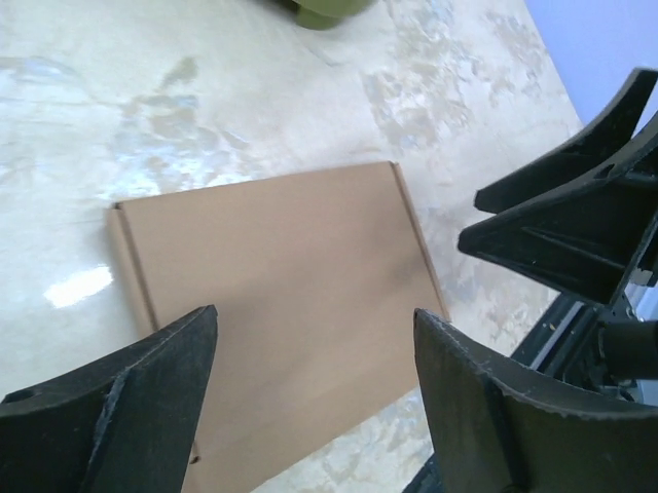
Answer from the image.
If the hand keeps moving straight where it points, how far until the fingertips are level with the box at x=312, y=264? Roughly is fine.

Something like 8 cm.

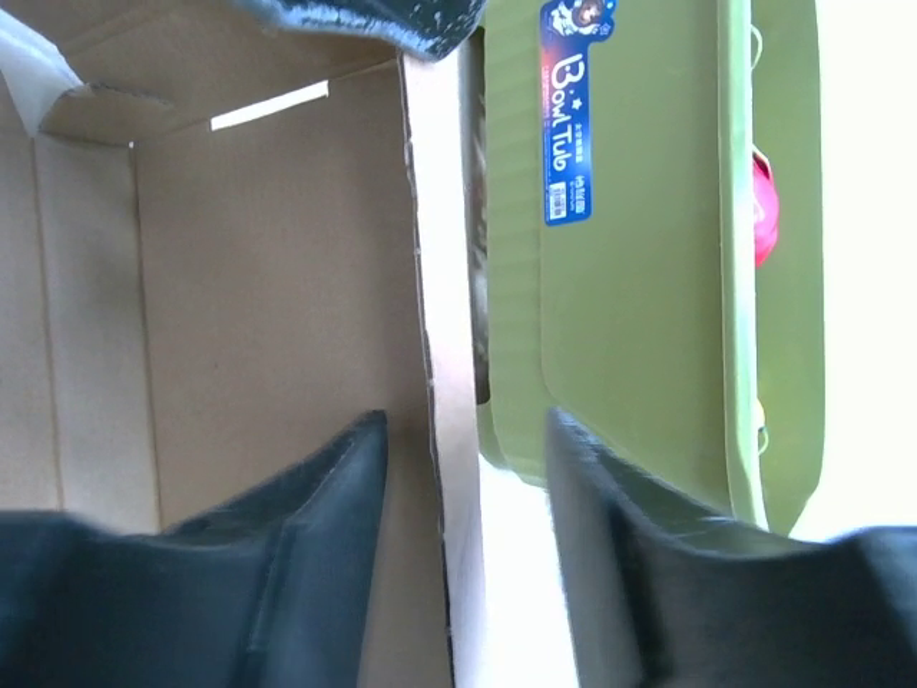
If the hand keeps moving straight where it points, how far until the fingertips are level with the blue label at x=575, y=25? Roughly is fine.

Something like 23 cm.

